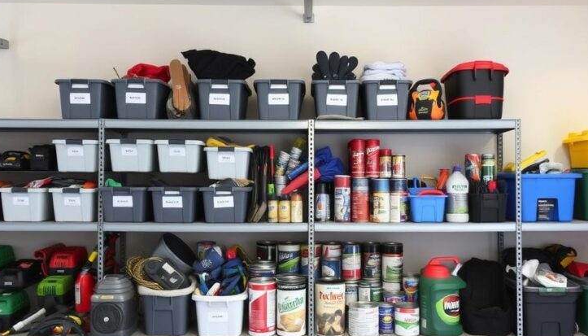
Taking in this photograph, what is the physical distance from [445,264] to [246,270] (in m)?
1.61

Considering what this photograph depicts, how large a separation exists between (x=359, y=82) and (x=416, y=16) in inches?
42.9

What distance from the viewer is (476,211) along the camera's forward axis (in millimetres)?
3537

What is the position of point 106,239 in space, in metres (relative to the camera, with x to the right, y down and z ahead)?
(-1.47, 0.56, 3.96)

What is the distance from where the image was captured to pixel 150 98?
3.62 m

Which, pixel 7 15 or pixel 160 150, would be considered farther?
pixel 7 15

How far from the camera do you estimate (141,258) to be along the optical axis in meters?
3.73

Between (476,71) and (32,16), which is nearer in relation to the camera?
(476,71)

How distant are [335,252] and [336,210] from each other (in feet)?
1.14

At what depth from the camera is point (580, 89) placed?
4122mm

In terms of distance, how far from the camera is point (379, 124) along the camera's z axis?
354 cm

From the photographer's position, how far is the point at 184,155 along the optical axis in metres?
3.63

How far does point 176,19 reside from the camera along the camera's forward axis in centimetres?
427

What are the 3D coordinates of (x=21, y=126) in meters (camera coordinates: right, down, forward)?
(-2.00, -0.31, 3.72)

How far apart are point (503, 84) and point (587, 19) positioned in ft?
4.32

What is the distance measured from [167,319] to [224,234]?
89cm

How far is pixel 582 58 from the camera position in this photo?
4.13 metres

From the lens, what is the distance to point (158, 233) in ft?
13.8

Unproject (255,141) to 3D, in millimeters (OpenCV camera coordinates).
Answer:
(-320, -227, 4203)

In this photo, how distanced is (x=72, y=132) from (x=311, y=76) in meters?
2.07
